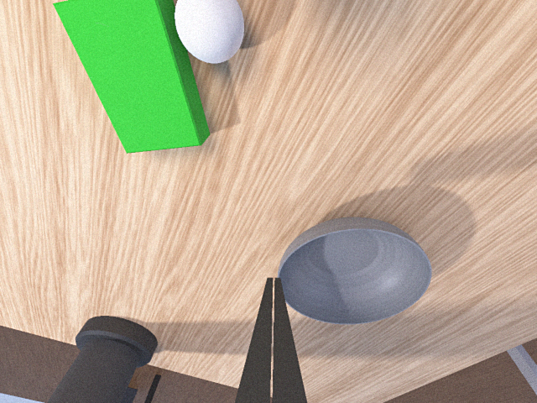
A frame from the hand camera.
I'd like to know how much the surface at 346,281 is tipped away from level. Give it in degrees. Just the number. 30
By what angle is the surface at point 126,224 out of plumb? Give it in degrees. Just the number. 90
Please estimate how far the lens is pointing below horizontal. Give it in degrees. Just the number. 55
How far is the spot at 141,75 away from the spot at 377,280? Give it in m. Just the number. 0.210
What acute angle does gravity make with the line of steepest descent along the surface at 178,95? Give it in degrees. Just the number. 90
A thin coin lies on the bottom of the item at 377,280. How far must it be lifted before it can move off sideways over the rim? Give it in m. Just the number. 0.030
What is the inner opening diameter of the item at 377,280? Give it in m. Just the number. 0.099
